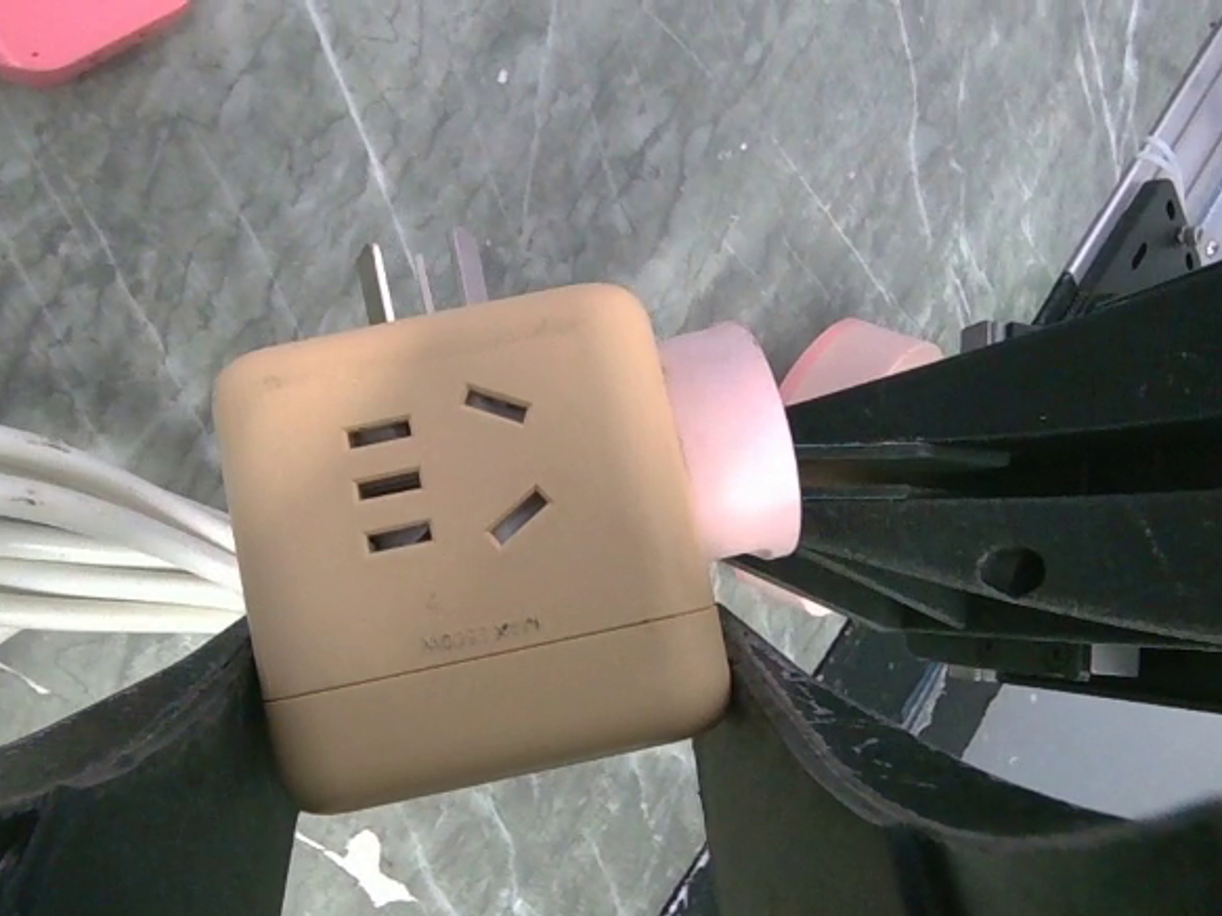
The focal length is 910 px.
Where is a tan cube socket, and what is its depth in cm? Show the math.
Pixel: (481, 585)
Endpoints: (419, 316), (514, 774)
Size in pixels = √((514 - 419)² + (774 - 316)²) = 468 px
True size ≈ 5.6 cm
Depth = focal length × true size / size in pixels = 910 × 5.6 / 468 = 10.9 cm
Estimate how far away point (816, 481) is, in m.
0.164
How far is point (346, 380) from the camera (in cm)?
10.8
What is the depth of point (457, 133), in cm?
26.2
